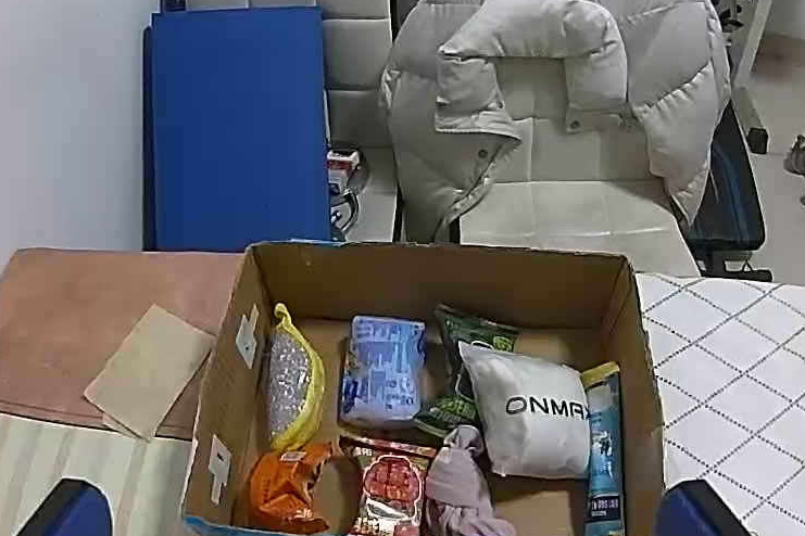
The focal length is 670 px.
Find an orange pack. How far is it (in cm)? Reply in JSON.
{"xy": [286, 489], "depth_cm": 50.1}
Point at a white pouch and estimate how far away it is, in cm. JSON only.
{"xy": [533, 413], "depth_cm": 49.9}
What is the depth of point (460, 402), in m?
0.55
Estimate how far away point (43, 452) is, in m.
0.58
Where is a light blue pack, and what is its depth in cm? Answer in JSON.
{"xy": [381, 384], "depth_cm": 56.9}
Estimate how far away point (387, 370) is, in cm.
57.4
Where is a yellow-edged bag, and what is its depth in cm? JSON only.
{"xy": [291, 386], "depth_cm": 57.1}
